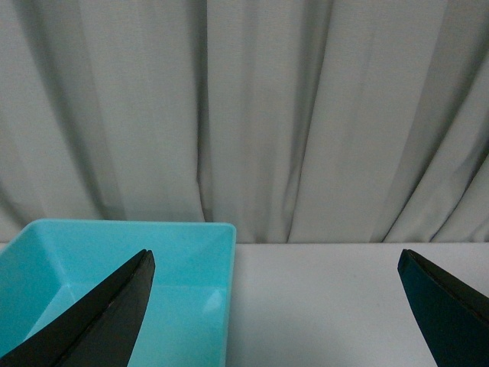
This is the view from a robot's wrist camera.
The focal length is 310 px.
In its own camera frame, must the tool tip rise or drop to point straight at the turquoise bin near <56, 259>? Answer in a sentence.
Pointing the TCP at the turquoise bin near <56, 259> means moving it in the image down.
Compute the depth of the turquoise bin near <56, 259> in camera coordinates. Answer in a sentence.
The distance between the lens and the turquoise bin near <56, 259> is 385mm.
